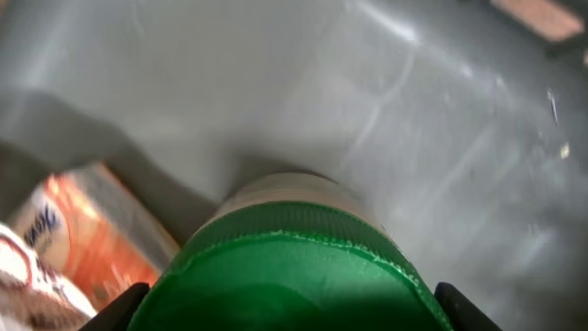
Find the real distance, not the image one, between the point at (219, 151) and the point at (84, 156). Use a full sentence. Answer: The point at (219, 151) and the point at (84, 156) are 0.056 meters apart.
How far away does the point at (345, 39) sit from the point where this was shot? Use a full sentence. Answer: In this image, the depth of the point at (345, 39) is roughly 0.143 meters.
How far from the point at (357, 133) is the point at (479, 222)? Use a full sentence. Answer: The point at (479, 222) and the point at (357, 133) sit about 0.058 meters from each other.
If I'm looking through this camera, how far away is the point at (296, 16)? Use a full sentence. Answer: From the viewpoint of this photo, the point at (296, 16) is 0.143 meters away.
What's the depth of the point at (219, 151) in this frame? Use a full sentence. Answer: The range from the camera to the point at (219, 151) is 0.148 meters.
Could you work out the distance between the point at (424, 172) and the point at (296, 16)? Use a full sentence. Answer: As the crow flies, the point at (424, 172) to the point at (296, 16) is 0.077 meters.
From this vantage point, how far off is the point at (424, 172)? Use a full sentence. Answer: The depth of the point at (424, 172) is 0.148 meters.
